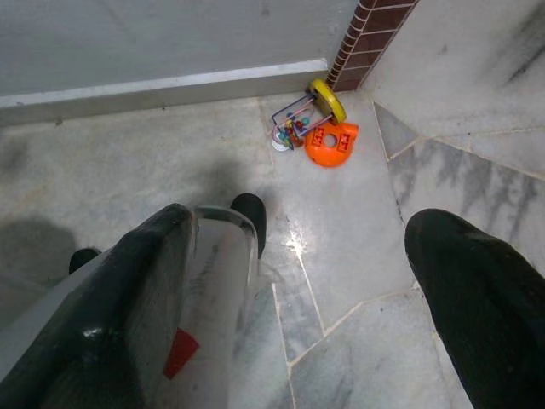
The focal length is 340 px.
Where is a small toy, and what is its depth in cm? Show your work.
Pixel: (329, 144)
Opposite edges: (305, 143), (352, 145)
Apparent span = sqrt((352 - 305)**2 + (145 - 143)**2) = 47 px
Real span ~ 8.8 cm
Depth = focal length * real span / apparent span = 340 * 8.8 / 47 = 63.7 cm
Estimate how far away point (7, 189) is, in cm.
64.0
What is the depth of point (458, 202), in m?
0.66
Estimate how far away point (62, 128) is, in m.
0.64
